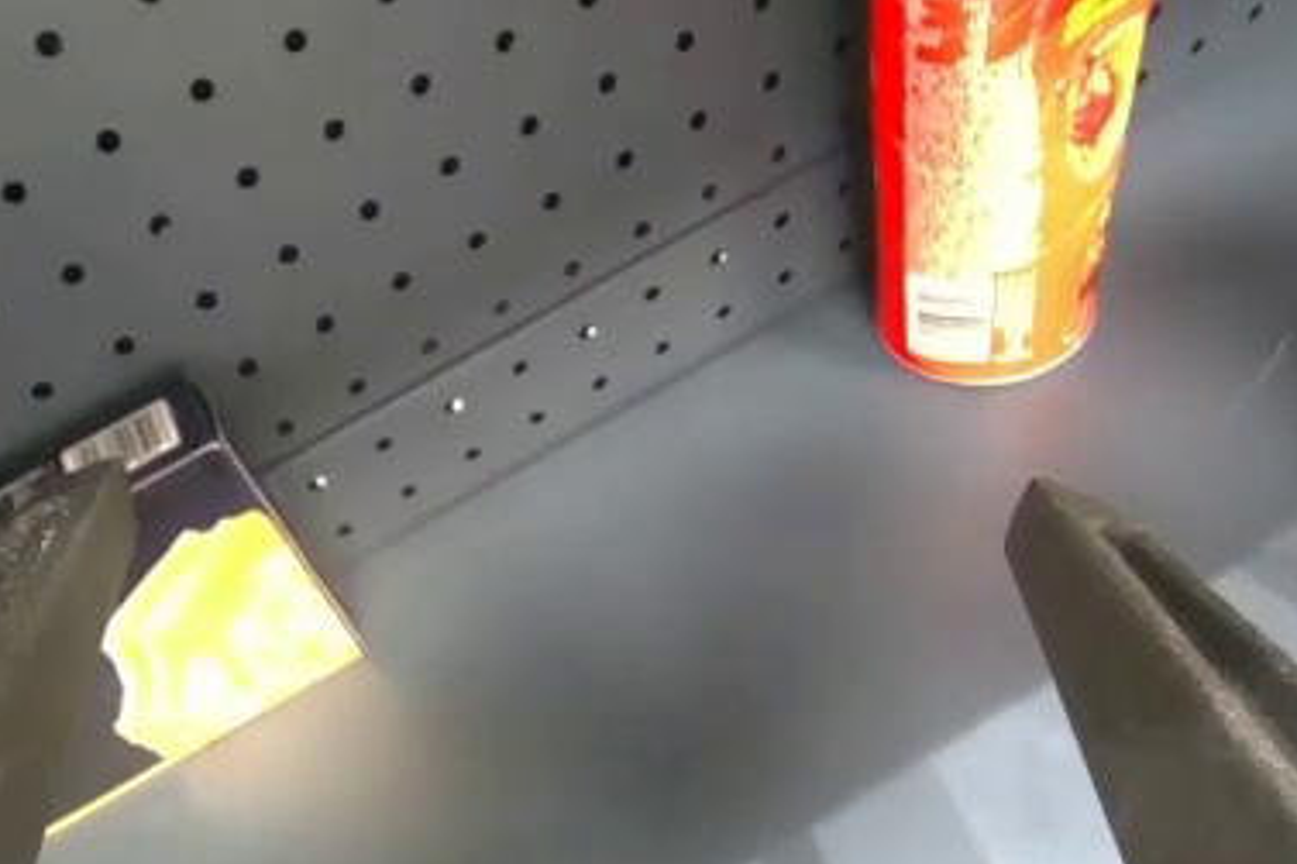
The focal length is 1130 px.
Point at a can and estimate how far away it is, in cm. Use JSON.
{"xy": [1006, 15], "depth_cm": 26.6}
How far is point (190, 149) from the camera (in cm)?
27.7
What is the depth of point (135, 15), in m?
0.251
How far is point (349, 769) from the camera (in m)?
0.345
